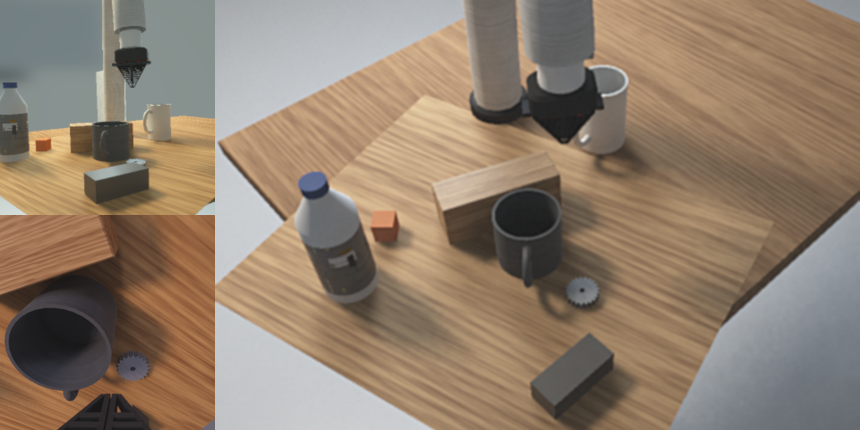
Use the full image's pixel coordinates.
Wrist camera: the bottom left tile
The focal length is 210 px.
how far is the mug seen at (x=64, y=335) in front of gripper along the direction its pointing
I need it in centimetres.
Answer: 14.7 centimetres.
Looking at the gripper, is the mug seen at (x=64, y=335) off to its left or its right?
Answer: Left.
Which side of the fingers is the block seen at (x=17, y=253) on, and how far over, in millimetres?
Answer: Left: 69 millimetres.
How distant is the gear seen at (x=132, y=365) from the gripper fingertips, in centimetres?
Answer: 17.3 centimetres.
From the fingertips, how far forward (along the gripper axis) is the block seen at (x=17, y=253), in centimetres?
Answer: 8.6 centimetres.
